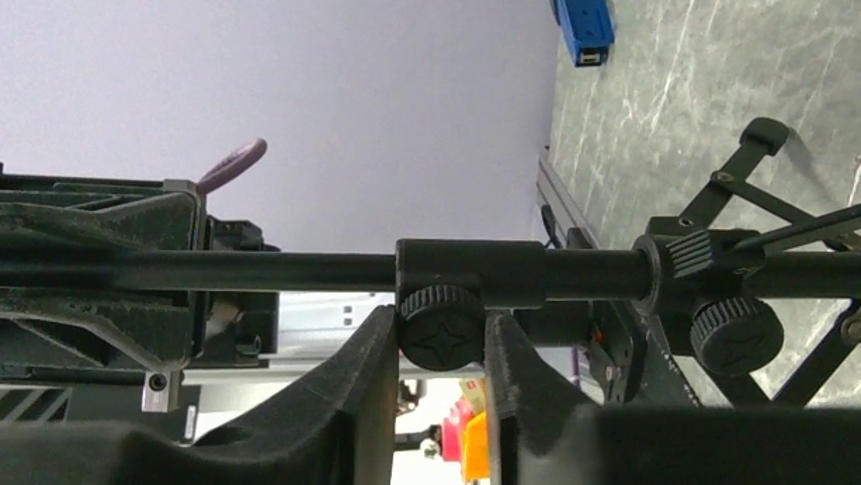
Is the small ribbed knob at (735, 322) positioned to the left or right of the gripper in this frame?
Right.

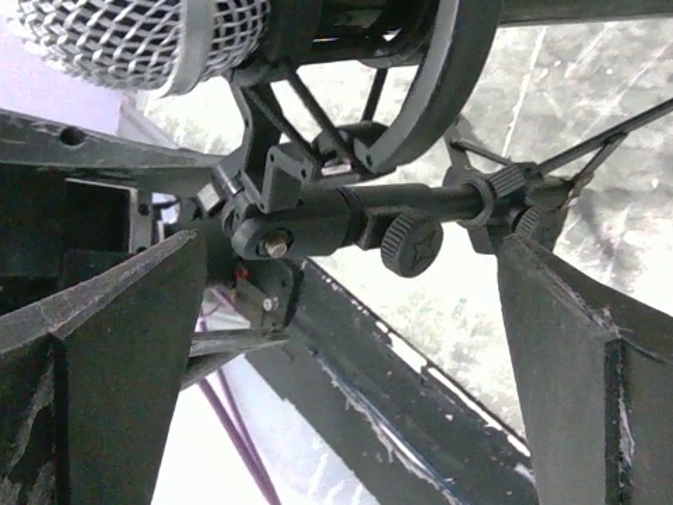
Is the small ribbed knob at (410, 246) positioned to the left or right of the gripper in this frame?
Right.

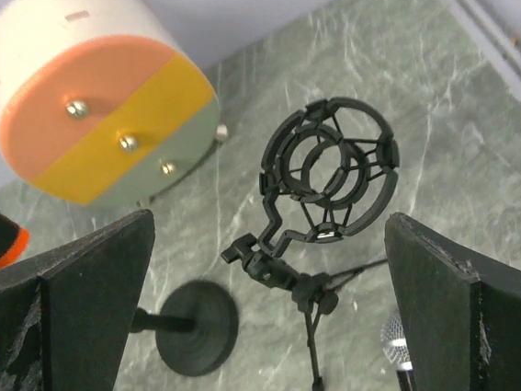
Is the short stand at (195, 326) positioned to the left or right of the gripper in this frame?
Left.

